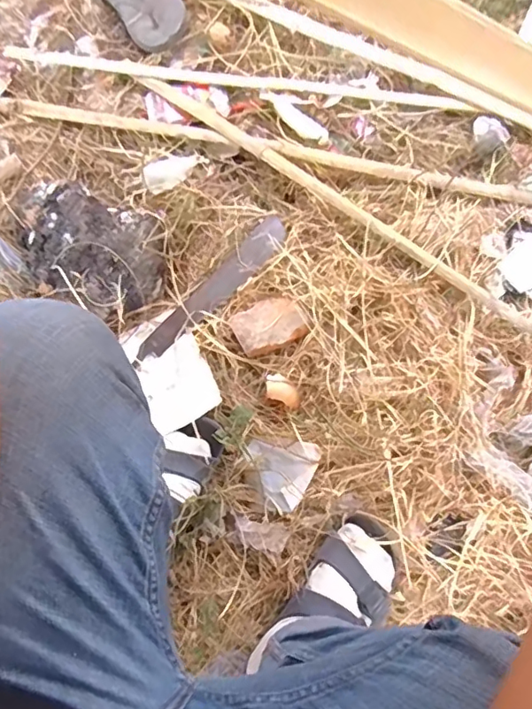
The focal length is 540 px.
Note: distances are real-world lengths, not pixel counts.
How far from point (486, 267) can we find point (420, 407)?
0.780ft

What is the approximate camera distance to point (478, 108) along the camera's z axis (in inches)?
34.73

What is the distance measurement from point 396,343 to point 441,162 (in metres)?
0.320

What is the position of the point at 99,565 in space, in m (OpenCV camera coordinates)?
(-0.110, 0.140, 0.351)

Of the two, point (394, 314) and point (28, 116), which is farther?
point (28, 116)

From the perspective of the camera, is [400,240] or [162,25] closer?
[400,240]

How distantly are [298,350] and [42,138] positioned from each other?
1.811ft

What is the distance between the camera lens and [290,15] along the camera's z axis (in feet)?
3.191

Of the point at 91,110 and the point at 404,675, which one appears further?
the point at 91,110

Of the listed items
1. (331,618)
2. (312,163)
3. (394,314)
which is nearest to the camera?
(331,618)

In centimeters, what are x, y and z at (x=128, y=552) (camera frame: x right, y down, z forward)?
(-9.5, 13.9, 36.8)

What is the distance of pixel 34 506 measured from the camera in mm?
330

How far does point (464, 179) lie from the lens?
0.839m

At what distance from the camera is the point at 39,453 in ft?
1.082

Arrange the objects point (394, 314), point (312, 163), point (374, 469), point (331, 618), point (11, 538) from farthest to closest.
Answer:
point (312, 163) → point (394, 314) → point (374, 469) → point (331, 618) → point (11, 538)

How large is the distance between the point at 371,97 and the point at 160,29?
1.228 ft

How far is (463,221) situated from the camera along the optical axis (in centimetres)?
81.4

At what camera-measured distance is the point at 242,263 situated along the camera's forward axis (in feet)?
2.643

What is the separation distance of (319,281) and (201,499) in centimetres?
35.0

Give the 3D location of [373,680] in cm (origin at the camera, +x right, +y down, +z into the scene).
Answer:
(7.0, 21.3, 34.1)

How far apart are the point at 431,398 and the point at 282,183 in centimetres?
41.1

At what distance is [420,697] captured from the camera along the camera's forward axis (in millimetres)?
317

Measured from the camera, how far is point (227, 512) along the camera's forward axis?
70.2cm
